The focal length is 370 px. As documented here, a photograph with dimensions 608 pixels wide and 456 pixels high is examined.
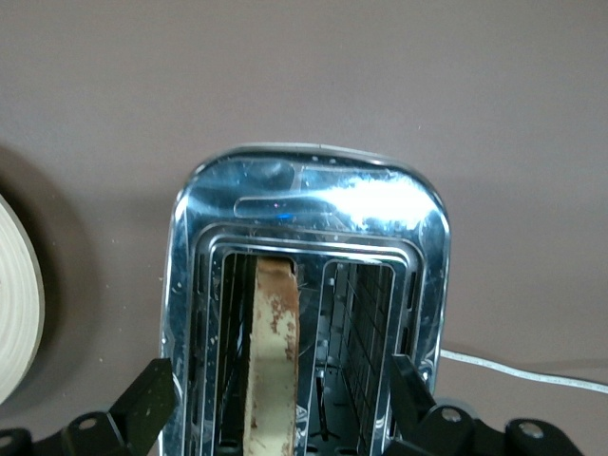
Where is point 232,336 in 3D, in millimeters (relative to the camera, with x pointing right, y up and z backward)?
(-43, -62, -213)

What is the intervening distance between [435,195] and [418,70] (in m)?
0.21

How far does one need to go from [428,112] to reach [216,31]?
0.22 metres

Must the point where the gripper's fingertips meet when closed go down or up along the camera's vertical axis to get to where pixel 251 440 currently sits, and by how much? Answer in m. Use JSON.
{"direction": "down", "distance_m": 0.031}

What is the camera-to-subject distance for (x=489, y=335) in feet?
1.27

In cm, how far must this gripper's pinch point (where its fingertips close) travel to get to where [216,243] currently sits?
6.7

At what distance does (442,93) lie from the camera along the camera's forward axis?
0.35 metres

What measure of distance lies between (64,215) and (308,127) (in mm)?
255

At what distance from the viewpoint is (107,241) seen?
0.36 metres

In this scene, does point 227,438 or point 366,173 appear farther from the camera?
point 227,438

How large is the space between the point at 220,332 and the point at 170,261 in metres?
0.05

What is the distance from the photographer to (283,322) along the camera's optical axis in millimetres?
156

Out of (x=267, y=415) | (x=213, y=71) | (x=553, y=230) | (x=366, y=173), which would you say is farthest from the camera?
(x=553, y=230)

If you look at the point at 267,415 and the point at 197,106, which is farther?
the point at 197,106

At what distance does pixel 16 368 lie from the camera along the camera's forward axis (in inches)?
13.26

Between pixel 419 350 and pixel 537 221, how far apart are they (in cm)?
25.6

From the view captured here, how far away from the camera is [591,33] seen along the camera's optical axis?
13.78 inches

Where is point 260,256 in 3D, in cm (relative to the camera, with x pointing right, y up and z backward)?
(-2.4, -1.5, -19.6)

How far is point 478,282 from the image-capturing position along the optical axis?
1.240 ft

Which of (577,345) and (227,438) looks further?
(577,345)

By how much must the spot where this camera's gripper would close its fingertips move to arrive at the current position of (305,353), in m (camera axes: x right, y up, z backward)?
(0.010, -0.006, -0.030)

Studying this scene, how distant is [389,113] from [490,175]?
4.70 inches

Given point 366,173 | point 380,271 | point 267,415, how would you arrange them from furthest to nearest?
point 380,271 > point 366,173 > point 267,415

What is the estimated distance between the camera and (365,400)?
240 millimetres

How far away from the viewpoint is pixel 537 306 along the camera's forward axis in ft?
1.26

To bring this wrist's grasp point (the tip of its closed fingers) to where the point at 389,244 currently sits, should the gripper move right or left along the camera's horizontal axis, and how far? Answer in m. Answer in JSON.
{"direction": "right", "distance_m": 0.053}

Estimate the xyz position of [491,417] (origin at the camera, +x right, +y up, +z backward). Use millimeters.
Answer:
(203, -206, -398)
